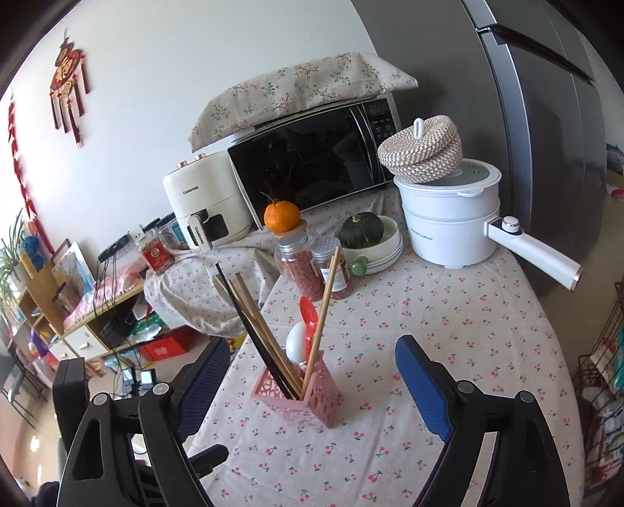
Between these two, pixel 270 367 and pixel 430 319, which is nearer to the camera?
pixel 270 367

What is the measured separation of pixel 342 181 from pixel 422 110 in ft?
1.291

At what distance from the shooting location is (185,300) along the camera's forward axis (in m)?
0.720

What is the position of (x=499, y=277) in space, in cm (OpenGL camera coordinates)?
(36.4, -0.6, -37.0)

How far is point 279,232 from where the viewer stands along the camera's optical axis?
1.772ft

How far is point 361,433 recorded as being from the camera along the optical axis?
0.261 meters

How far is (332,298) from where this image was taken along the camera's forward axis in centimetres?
50.0

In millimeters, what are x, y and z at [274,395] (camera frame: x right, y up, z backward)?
(-52, -160, -288)

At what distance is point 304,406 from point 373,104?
662 mm

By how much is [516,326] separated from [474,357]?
98 millimetres

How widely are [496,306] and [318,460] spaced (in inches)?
14.75

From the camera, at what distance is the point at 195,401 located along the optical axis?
74 mm

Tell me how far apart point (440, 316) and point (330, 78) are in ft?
1.908

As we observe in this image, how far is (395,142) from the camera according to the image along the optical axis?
405mm

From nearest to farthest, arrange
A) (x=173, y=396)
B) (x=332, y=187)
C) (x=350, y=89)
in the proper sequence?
1. (x=173, y=396)
2. (x=350, y=89)
3. (x=332, y=187)

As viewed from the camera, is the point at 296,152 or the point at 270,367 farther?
the point at 296,152

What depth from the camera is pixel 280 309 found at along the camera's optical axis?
1.731 feet

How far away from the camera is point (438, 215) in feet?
1.249

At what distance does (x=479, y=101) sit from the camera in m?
0.353

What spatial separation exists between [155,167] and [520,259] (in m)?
1.331

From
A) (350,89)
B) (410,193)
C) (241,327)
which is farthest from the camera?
(241,327)

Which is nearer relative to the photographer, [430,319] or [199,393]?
[199,393]

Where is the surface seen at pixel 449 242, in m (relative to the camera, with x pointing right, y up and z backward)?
(0.257, 0.060, -0.403)
